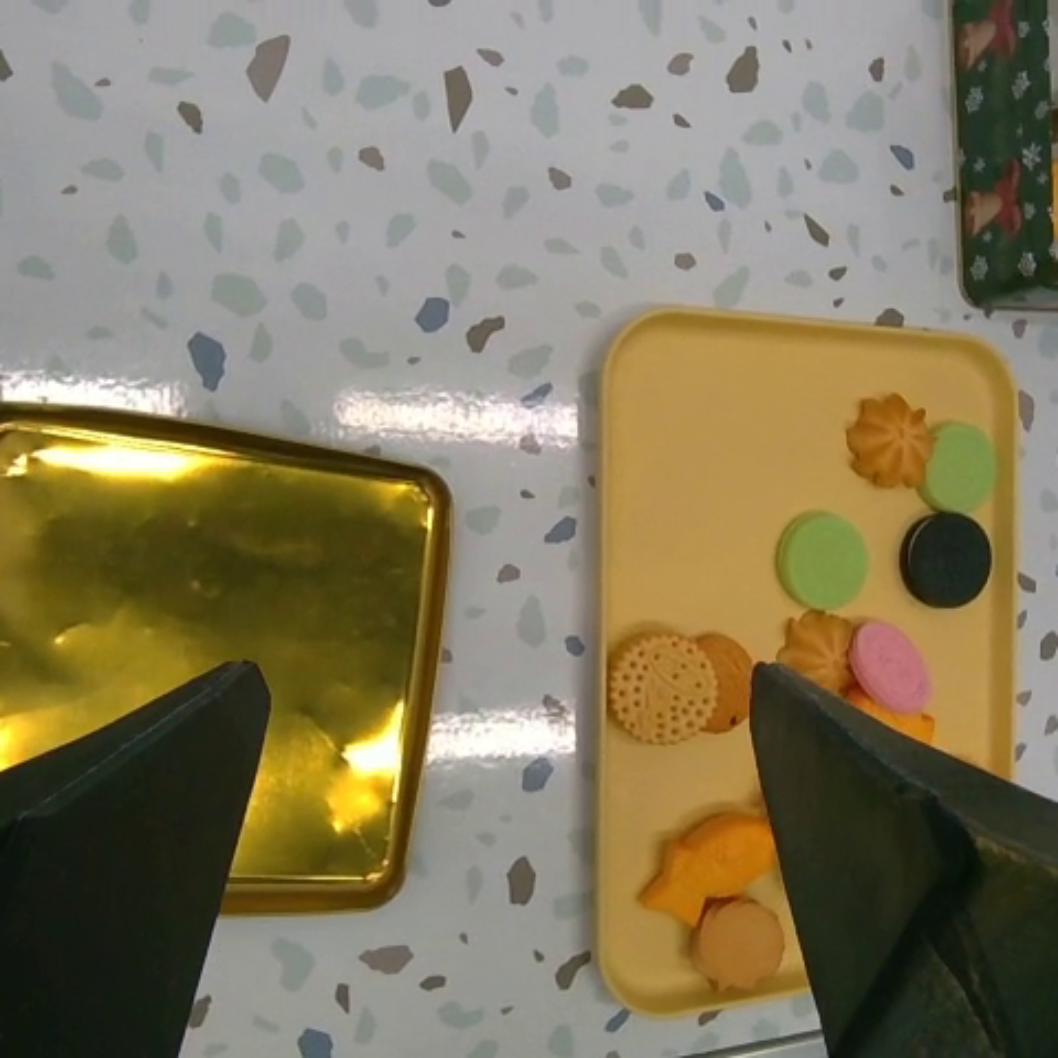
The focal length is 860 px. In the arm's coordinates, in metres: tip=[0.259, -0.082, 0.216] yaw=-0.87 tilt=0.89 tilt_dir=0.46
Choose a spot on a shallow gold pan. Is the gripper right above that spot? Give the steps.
Shallow gold pan: at (164, 618)
Where the gripper would land: (383, 605)
Gap right in the picture ≈ -0.080 m
Gap up in the picture ≈ -0.003 m
Picture right, in the arm's axes = (cos(yaw), sin(yaw)) = (cos(-0.87), sin(-0.87)) = (0.645, -0.764)
Picture up, in the arm's axes = (-sin(yaw), cos(yaw)) = (0.764, 0.645)
Move = gap right × picture right + gap up × picture up = -0.080 × (0.645, -0.764) + (-0.003) × (0.764, 0.645) = (-0.054, 0.059) m
Target = tip + move = (0.259, -0.082) + (-0.054, 0.059) = (0.205, -0.023) m
Length of the move = √((-0.054)² + 0.059²) = 0.080 m
Lined up (within 0.02 m)? 0.080 ≥ 0.02, so no
